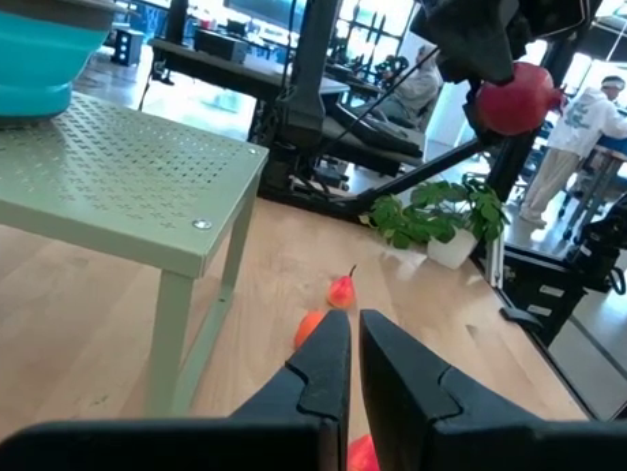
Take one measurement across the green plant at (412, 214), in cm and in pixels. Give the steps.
Actual size ≈ 22.0 cm
Opposite edges: (360, 219), (501, 208)
Size in the image = √((501 - 360)² + (219 - 208)²) = 141 px
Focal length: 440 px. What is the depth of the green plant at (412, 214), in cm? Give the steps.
Distance from the camera = focal length × actual size / size in the image = 440 × 22.0 / 141 = 68.7 cm
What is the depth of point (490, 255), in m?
0.687
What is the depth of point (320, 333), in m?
0.090
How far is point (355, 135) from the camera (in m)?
1.127
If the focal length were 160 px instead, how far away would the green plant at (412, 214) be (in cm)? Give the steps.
Distance from the camera = focal length × actual size / size in the image = 160 × 22.0 / 141 = 25.0 cm
